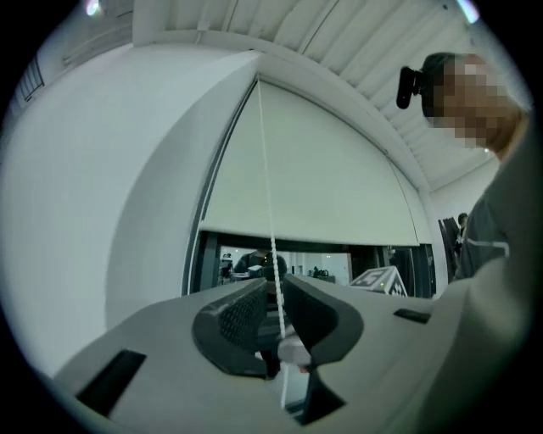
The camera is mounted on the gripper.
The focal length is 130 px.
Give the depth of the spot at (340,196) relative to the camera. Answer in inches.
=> 18.7 in.
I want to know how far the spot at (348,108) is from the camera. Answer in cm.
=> 85.6 cm.
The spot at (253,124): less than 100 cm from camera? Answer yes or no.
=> Yes.
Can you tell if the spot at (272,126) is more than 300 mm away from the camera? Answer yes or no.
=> Yes.
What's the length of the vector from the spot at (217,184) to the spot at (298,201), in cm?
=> 23.5 cm.
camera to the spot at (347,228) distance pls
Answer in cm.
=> 42.5 cm.
